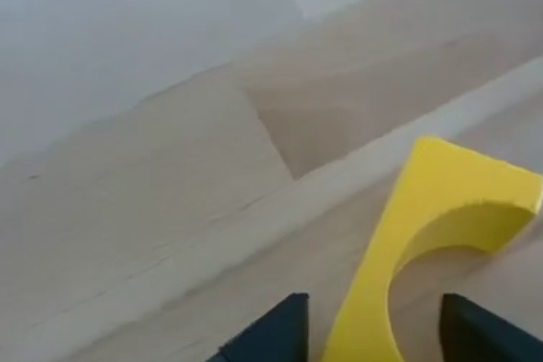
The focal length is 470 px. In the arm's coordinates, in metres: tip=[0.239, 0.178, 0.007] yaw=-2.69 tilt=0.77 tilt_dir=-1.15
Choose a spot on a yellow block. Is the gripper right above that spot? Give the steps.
Yellow block: at (366, 319)
Spot straight below the gripper: (369, 320)
Offset right in the image ~ -0.003 m
Offset up in the image ~ -0.004 m
Image right, in the arm's axes = (cos(yaw), sin(yaw)) = (cos(-2.69), sin(-2.69)) = (-0.900, -0.436)
Image up, in the arm's axes = (-sin(yaw), cos(yaw)) = (0.436, -0.900)
Move = offset right * image right + offset up * image up = -0.003 * (-0.900, -0.436) + (-0.004) * (0.436, -0.900) = (0.001, 0.005) m
Goal = tip + move = (0.239, 0.178) + (0.001, 0.005) = (0.240, 0.183) m
Length of the move = sqrt(0.001**2 + 0.005**2) = 0.005 m
Lined up (within 0.02 m)? 0.005 < 0.02, so yes
